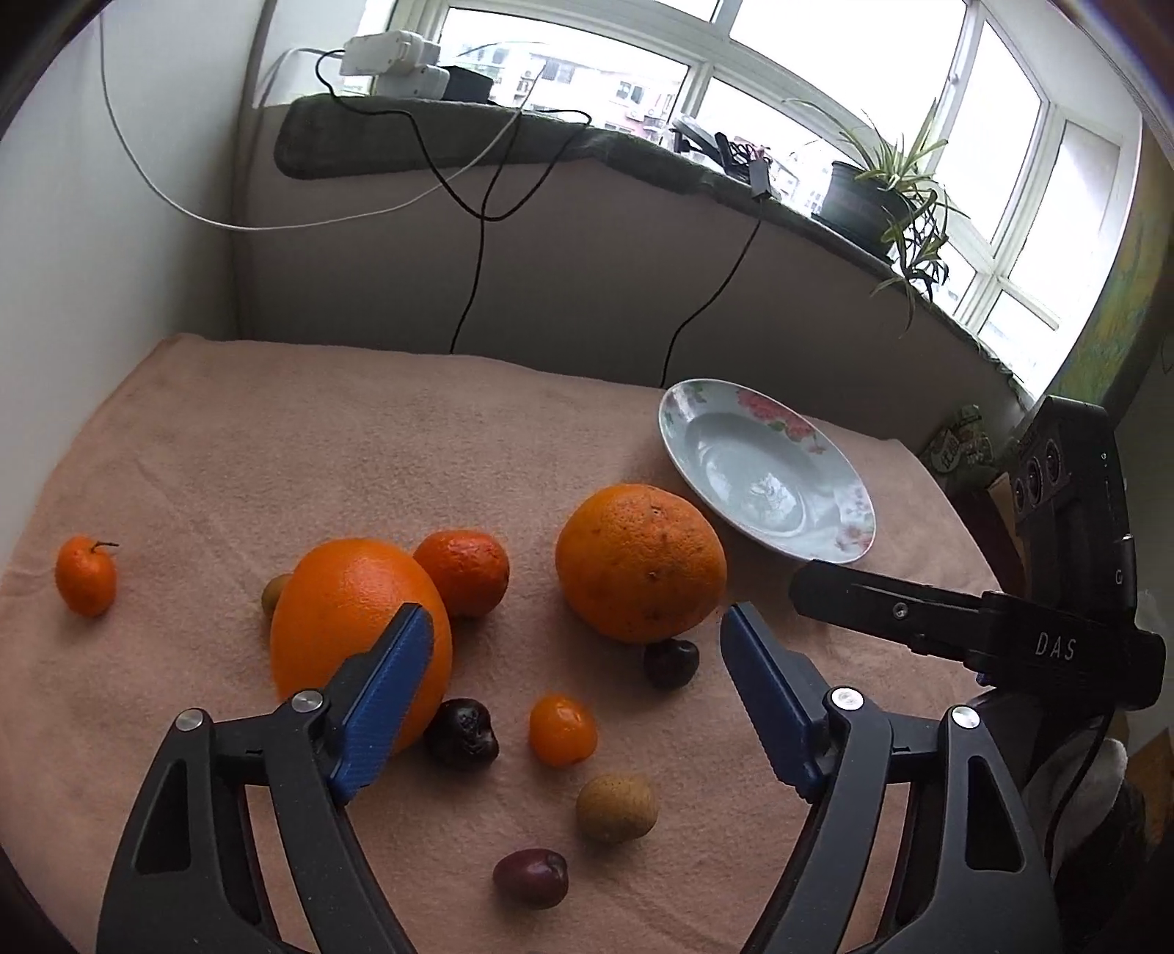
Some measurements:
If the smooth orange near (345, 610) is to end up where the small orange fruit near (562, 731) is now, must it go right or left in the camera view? right
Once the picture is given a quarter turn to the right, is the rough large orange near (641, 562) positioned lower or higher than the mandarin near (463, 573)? lower
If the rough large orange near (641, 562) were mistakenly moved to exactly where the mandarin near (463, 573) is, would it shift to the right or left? left
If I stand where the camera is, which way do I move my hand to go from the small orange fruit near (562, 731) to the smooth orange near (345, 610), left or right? left
